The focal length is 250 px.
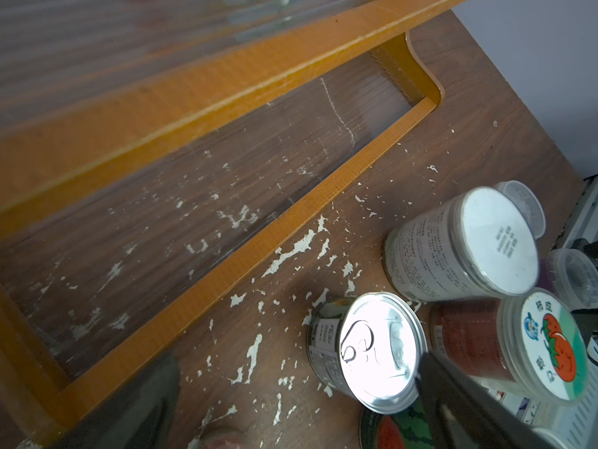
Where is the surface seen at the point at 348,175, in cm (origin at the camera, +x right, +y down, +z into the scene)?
(5.3, -4.9, 26.9)

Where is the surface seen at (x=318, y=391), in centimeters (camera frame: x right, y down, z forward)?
(1.7, 13.3, 21.7)

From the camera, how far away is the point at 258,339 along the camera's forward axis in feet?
0.697

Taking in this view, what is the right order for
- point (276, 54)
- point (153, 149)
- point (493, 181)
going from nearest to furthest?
point (153, 149) → point (276, 54) → point (493, 181)

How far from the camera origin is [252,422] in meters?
0.194

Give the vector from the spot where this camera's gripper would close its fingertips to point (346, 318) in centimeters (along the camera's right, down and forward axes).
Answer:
(3.5, 1.3, 8.3)

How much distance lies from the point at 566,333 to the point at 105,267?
14.86 inches

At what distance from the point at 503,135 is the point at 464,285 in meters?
0.373

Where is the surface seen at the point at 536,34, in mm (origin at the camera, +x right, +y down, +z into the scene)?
(439, -327, 464)

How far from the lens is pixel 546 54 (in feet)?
1.538

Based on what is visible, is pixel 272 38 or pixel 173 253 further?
pixel 173 253

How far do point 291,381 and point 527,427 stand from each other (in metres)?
0.179

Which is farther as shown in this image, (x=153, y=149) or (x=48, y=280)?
(x=48, y=280)

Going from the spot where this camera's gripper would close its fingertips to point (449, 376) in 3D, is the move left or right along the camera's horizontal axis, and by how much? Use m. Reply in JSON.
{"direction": "right", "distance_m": 0.048}

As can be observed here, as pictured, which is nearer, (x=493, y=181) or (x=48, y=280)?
(x=48, y=280)

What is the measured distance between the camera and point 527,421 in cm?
27.8

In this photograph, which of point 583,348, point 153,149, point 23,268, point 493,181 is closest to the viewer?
point 153,149

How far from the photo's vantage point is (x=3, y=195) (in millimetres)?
56

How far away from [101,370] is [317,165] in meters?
0.241

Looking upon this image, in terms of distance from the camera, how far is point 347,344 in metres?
0.176

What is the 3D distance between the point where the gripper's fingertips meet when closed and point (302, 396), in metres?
0.143

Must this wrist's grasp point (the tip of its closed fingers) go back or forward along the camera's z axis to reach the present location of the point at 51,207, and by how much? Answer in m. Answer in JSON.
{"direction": "back", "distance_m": 0.033}

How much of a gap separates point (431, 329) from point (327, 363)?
0.486 ft

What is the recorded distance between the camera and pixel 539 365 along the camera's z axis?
194 millimetres

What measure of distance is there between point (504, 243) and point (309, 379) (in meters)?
0.190

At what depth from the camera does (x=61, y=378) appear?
15.7 centimetres

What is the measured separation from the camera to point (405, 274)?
251mm
